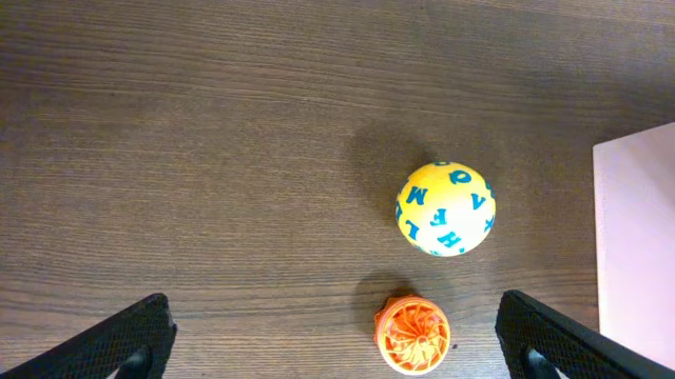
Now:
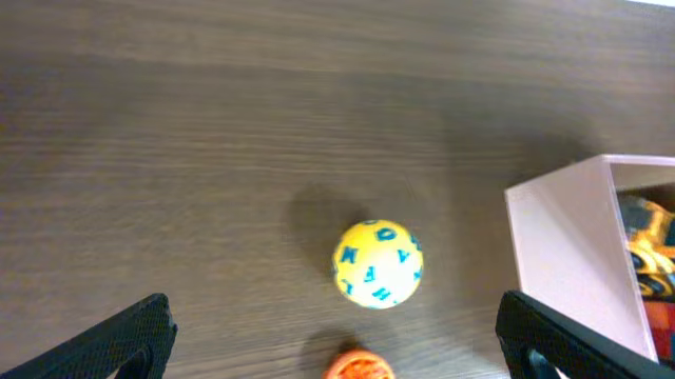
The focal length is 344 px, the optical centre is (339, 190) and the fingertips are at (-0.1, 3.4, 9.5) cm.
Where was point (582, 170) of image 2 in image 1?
out of view
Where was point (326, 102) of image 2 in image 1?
[399, 32]
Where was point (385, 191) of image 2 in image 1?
[457, 134]
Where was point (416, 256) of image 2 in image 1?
[489, 203]
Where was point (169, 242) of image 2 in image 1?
[228, 168]
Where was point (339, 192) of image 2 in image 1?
[406, 131]
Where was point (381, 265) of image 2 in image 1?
[453, 208]
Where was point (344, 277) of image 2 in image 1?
[409, 218]
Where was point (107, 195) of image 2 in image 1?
[169, 116]
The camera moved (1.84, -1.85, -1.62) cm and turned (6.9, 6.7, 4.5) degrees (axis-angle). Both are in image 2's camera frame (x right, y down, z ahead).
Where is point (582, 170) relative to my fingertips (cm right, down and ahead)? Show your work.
Same point in image 1: out of view, so can't triangulate
Estimated depth ≈ 26.2 cm
Right of the camera ≈ 18.8 cm
Down from the camera ≈ -1.6 cm
Offset = (right, down, depth) - fingertips = (18.8, -1.6, 26.2) - (-0.1, 3.4, 9.5) = (18.9, -5.0, 16.7) cm
Would closing now pinch that exact spot? no
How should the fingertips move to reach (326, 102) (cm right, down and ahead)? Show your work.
Same point in image 1: (399, 32)
Lens distortion: small, but there's too little parallax to triangulate reliably
Estimated depth ≈ 32.6 cm
Right of the camera = (x - centre x) · depth / focal length = (326 - 339) · 32.6 / 344 = -1.2 cm
Down from the camera = (y - centre y) · depth / focal length = (102 - 190) · 32.6 / 344 = -8.3 cm
Offset = (right, down, depth) - fingertips = (-1.2, -8.3, 32.6) - (-0.1, 3.4, 9.5) = (-1.1, -11.7, 23.1) cm
Would closing now pinch that exact spot? no
